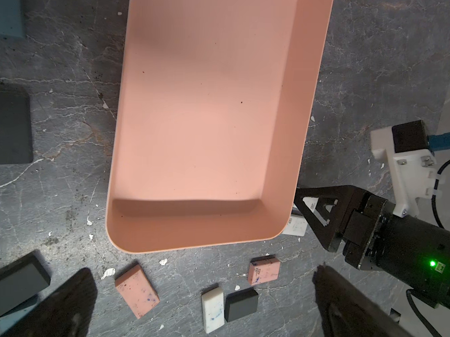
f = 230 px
Calculate the end-effector-frame translation, excluding approach, that aligns the gripper with the salmon-pink storage box located at column 215, row 102. A rough figure will do.
Right: 0.01 m, then up: 0.03 m.

lateral delta fingertips to the white eraser located at column 296, row 225
A rough figure will do.
Right: 0.12 m.

Approach-axis distance from fingertips to the white eraser located at column 296, row 225, please. A rough figure will do.
0.16 m.

